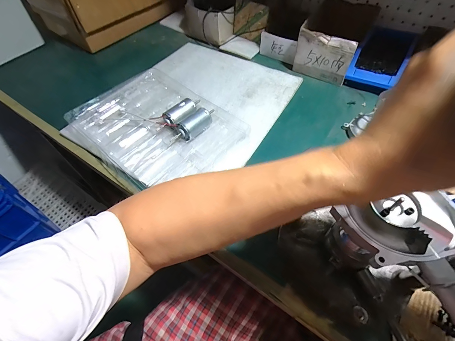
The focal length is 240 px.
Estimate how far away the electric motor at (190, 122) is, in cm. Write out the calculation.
Opposite edges: (173, 138), (212, 109)
Actual size ≈ 10.5 cm
Apparent size = sqrt((212 - 173)^2 + (138 - 109)^2) = 49 px
Distance = focal length * actual size / apparent size = 240 * 10.5 / 49 = 51.4 cm
